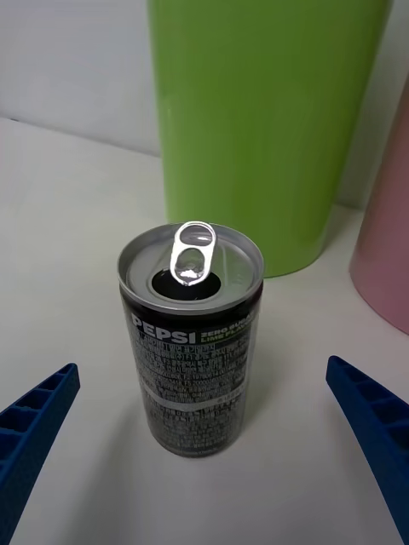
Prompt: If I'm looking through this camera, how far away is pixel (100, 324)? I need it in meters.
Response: 0.232 meters

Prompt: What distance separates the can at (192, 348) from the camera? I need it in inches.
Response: 4.3 inches

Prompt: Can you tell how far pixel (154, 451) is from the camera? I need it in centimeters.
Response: 16.5 centimeters

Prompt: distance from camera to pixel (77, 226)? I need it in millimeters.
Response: 334 millimeters

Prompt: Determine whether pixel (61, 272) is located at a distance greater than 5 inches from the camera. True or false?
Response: true

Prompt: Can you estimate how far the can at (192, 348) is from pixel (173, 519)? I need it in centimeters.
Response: 8.9 centimeters

